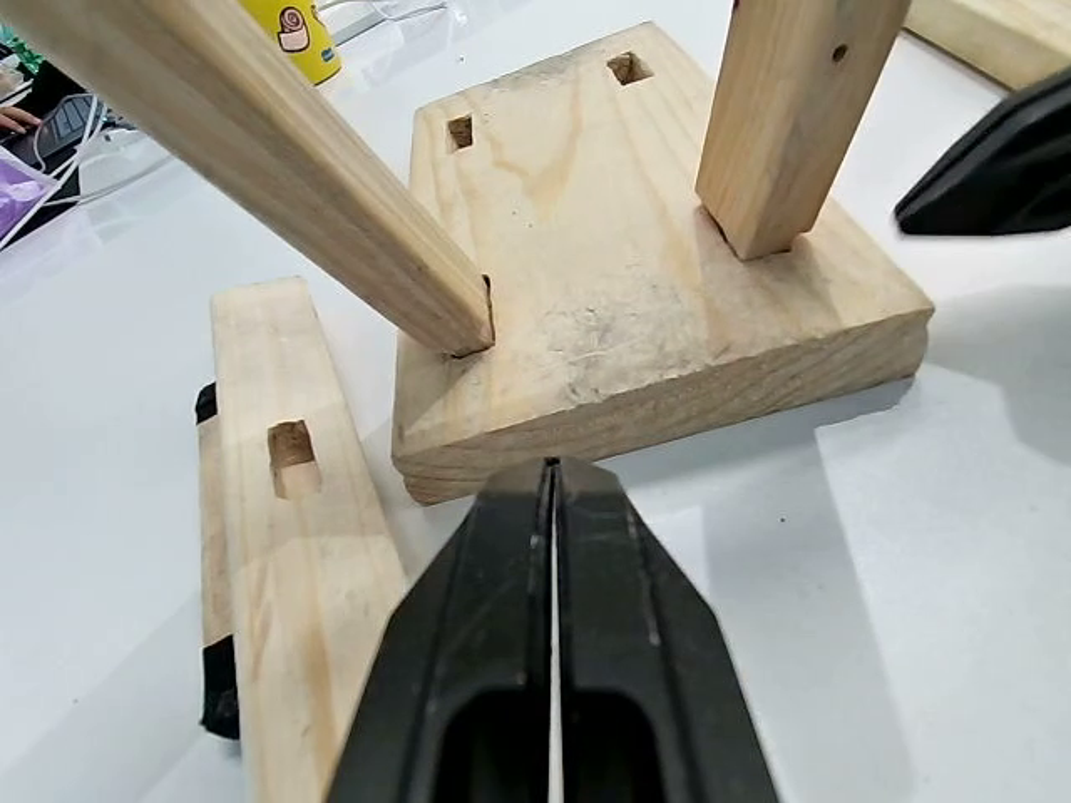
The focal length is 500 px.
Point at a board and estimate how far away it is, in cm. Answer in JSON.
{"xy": [318, 581], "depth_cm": 11.6}
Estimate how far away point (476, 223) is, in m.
0.186
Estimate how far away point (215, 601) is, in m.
0.133
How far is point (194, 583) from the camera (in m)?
0.159
